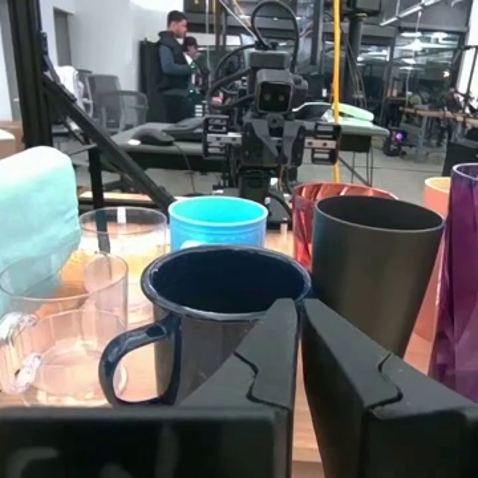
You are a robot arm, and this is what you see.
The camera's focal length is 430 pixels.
<question>Which is nearer the gripper, the navy mug @ (214, 286) or the glossy navy handle @ (161, 331)?
1. the glossy navy handle 2. the navy mug</question>
<answer>1</answer>
<question>Is the soft pale teal cloth @ (9, 199) left or right of the gripper, and by how much?
1. right by 16 centimetres 2. left by 16 centimetres</question>
<answer>2</answer>
<question>Range to the soft pale teal cloth @ (9, 199)?
1. 12 centimetres 2. 26 centimetres</question>
<answer>2</answer>
